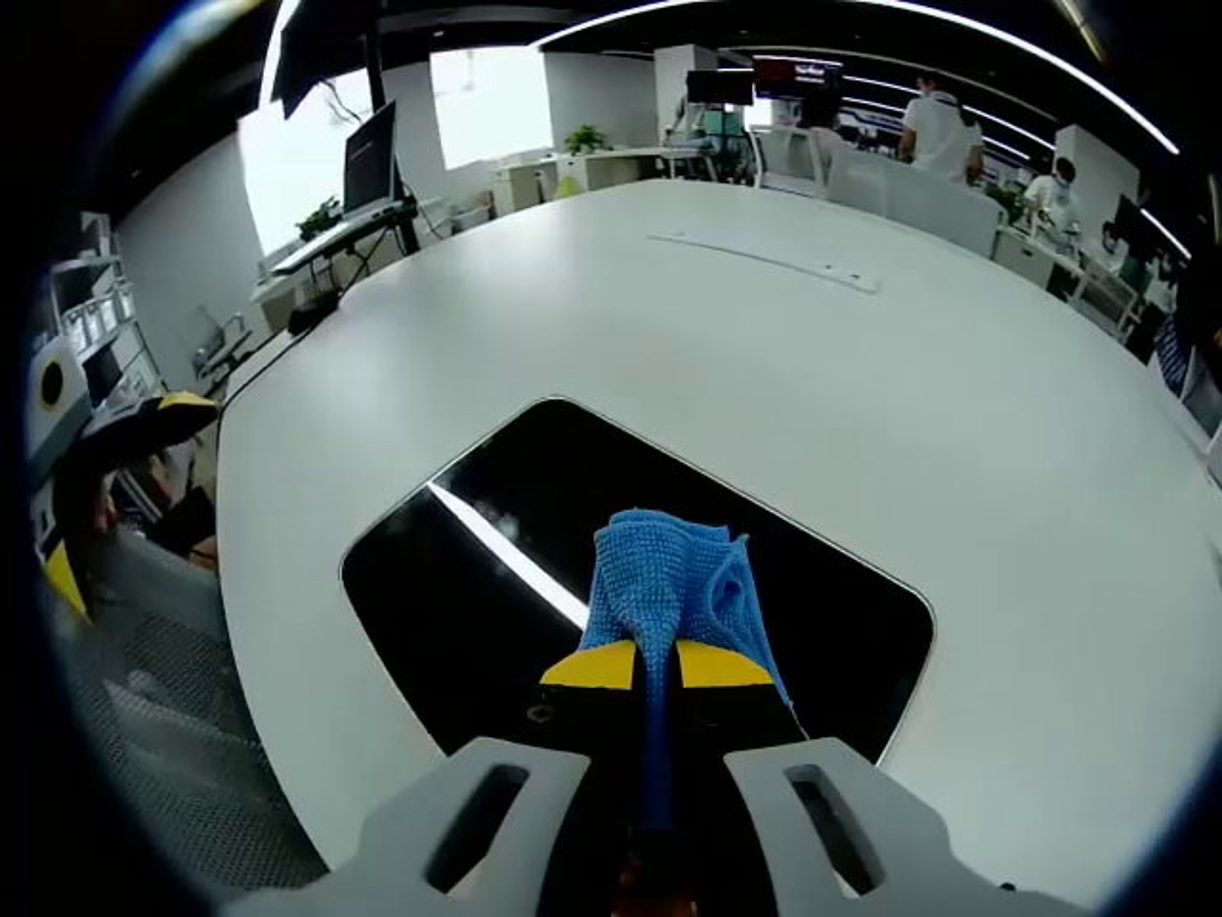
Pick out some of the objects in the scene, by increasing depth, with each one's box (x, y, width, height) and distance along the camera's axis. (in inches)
- black glass panel: [342, 399, 592, 361], 5.2 in
- gray mesh chair: [748, 126, 81, 73], 61.2 in
- green potted plant: [565, 124, 42, 31], 121.6 in

